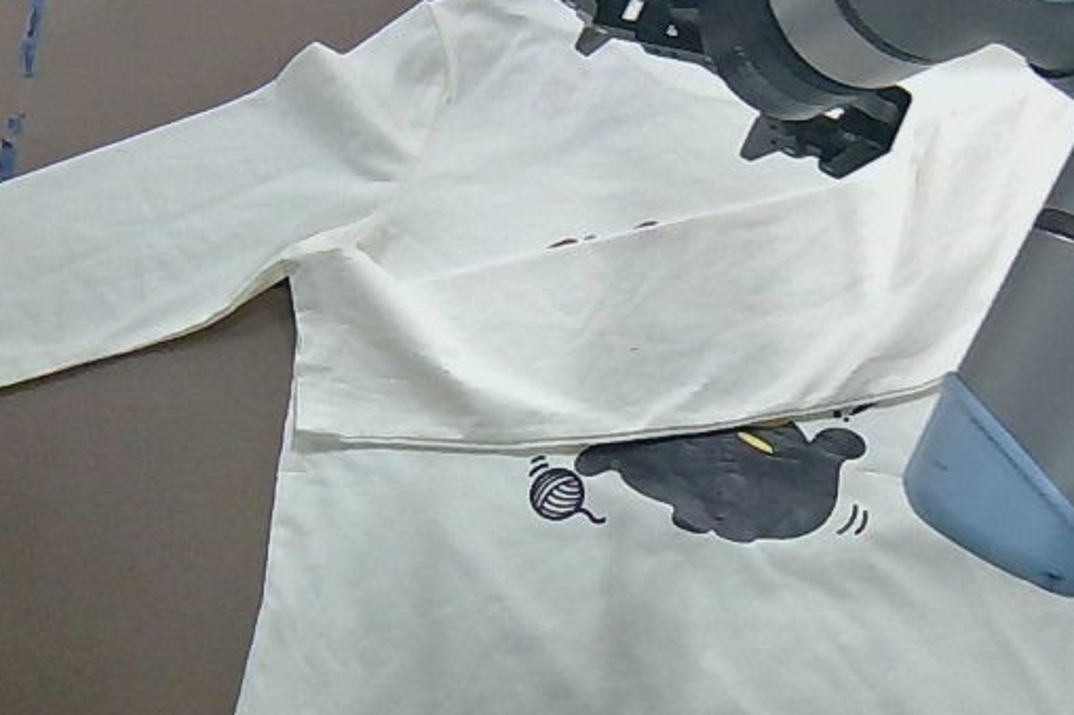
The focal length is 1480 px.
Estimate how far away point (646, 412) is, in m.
0.86
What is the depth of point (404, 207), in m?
0.90
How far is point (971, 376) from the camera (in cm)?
47.9
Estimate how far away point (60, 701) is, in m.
0.80
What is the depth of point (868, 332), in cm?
87.6
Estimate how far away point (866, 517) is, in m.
0.84
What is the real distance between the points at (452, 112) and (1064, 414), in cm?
57.9
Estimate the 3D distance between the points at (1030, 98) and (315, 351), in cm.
47.2
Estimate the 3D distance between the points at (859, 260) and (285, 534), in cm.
37.7
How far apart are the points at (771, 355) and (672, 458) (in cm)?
9.0
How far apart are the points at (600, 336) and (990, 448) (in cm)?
44.6
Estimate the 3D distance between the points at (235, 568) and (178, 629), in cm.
4.5
